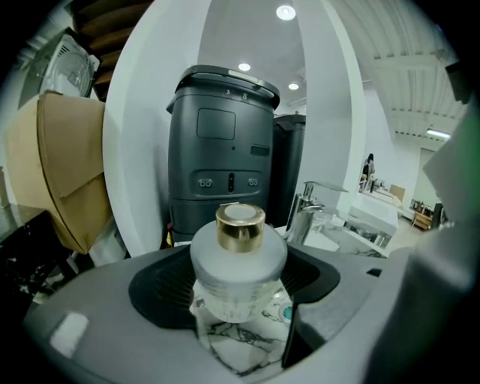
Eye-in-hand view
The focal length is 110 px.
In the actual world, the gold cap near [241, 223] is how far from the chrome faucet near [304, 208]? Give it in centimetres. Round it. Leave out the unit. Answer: 16
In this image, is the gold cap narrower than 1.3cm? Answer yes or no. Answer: no
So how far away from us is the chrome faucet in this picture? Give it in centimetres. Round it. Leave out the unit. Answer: 17
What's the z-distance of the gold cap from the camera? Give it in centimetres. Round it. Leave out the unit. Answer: 6
